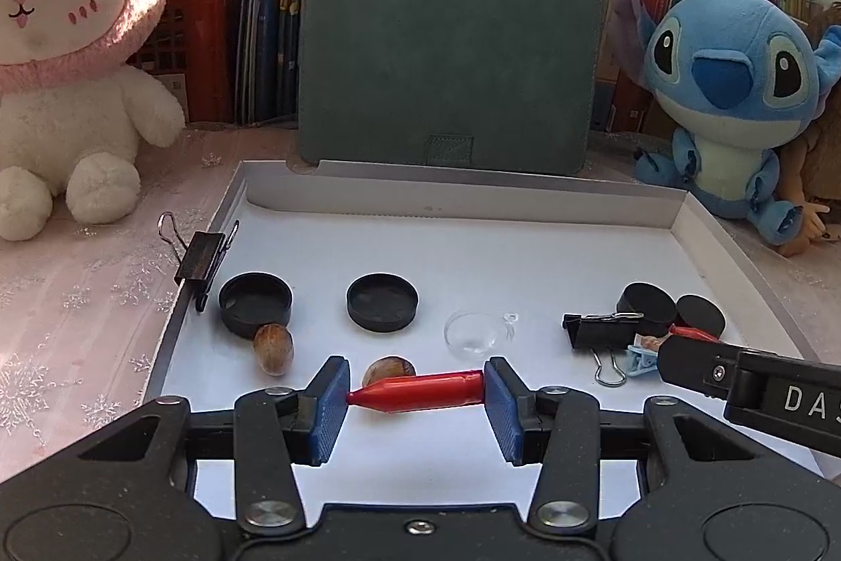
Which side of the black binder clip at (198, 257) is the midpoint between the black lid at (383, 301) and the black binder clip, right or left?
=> right
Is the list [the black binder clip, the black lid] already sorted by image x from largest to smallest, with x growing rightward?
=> no
